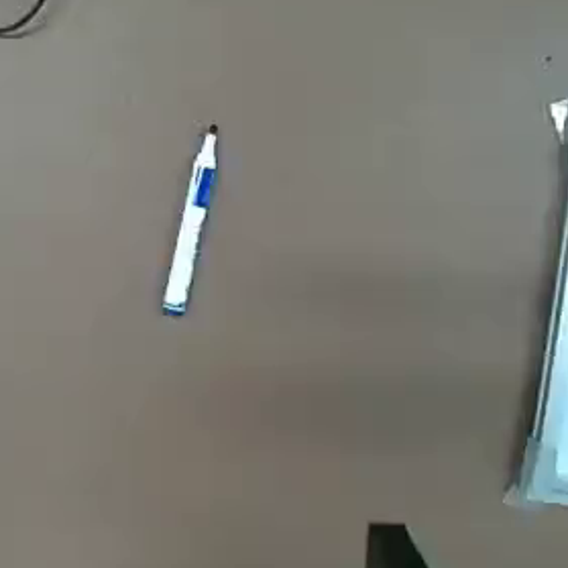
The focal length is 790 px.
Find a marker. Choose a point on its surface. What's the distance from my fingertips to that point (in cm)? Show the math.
Where the fingertips would meet: pixel (138, 534), depth ≈ 15.6 cm
Marker: pixel (206, 163), depth ≈ 54.9 cm
Ahead = object depth - fingertip depth = 54.9 - 15.6 = 39.3 cm
Right of the fingertips ≈ 2.6 cm
Down from the fingertips ≈ -13.0 cm
Total distance = sqrt(ahead^2 + right^2 + down^2) = sqrt(39.3^2 + 2.6^2 + (-13.0)^2) = 41.5 cm
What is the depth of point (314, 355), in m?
0.576
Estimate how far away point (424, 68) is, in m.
0.553
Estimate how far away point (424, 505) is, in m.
0.591
